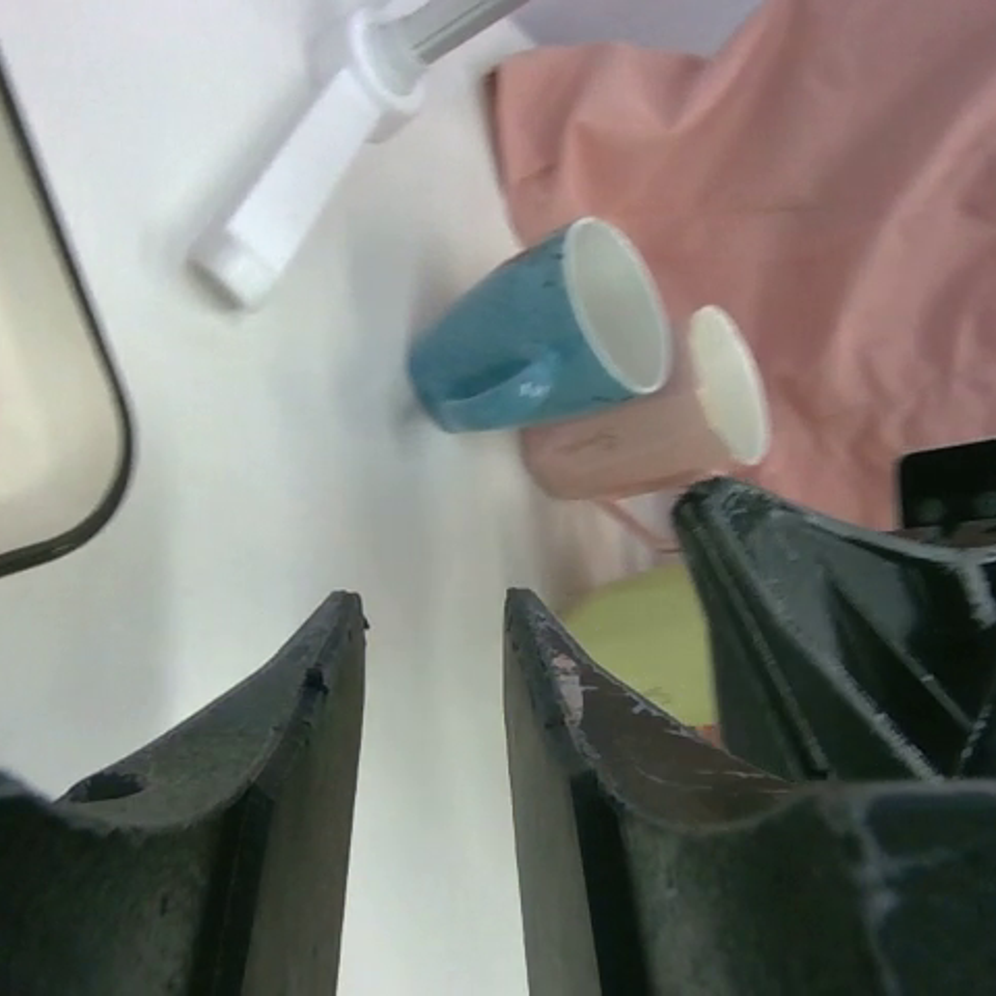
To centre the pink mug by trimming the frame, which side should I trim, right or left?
left
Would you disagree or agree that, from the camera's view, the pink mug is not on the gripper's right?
disagree
